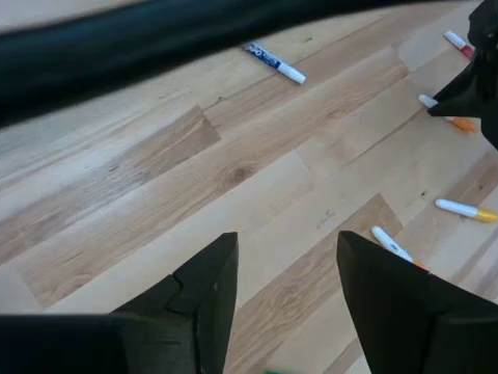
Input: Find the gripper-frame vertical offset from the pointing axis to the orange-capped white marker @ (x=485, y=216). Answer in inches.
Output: down: 4.1 inches
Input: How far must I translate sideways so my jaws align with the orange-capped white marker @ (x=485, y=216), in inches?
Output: right: 9.8 inches
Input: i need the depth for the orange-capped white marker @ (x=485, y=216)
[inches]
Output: 15.1 inches
